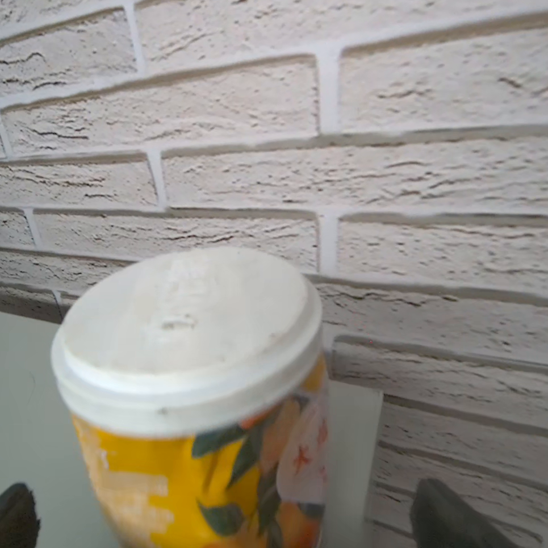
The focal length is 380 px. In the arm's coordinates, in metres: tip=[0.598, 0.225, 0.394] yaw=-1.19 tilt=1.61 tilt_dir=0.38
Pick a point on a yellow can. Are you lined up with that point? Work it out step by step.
Yellow can: at (190, 361)
Where the gripper would land, going straight down: (217, 502)
Error right in the image ~ 0.000 m
Error up in the image ~ -0.005 m, after correcting for the viewing angle (in raw pixels, the point is above the landing spot)
Image right, in the arm's axes = (cos(yaw), sin(yaw)) = (cos(-1.19), sin(-1.19)) = (0.372, -0.928)
Image up, in the arm's axes = (-sin(yaw), cos(yaw)) = (0.928, 0.372)
Move = error right * image right + error up * image up = 0.000 * (0.372, -0.928) + (-0.005) * (0.928, 0.372) = (-0.005, -0.002) m
Target = tip + move = (0.598, 0.225) + (-0.005, -0.002) = (0.593, 0.223) m
Distance to move = sqrt((-0.005)**2 + (-0.002)**2) = 0.005 m
Lined up (within 0.02 m)? 0.005 < 0.02, so yes
